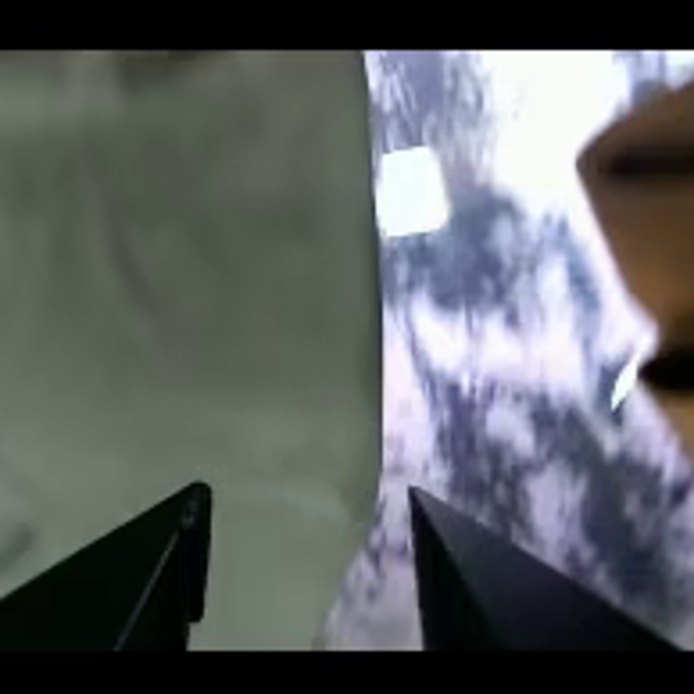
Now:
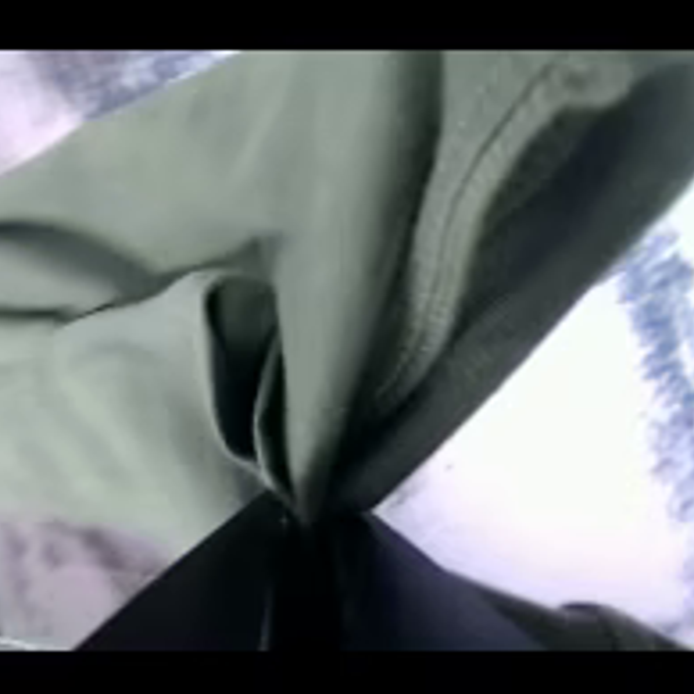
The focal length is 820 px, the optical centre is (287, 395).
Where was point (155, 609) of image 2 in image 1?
on the gripper
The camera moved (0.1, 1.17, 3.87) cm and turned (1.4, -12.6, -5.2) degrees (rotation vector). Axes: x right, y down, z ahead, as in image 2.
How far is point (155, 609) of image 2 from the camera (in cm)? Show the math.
Same point in image 1: it moves with the camera, so can't triangulate
Estimated depth ~ 13.0 cm
